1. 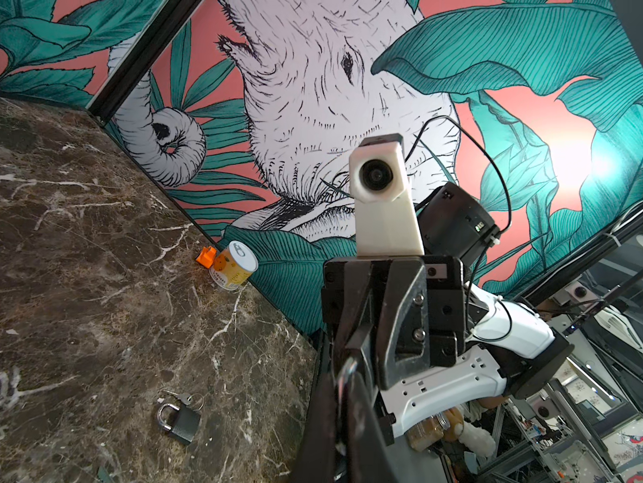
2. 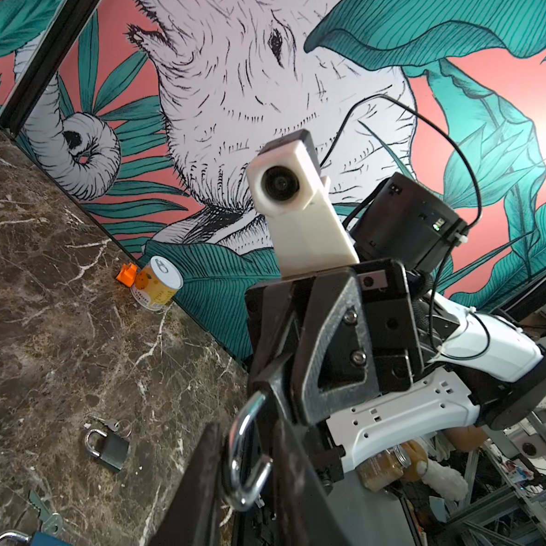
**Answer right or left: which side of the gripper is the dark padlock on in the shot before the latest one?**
left

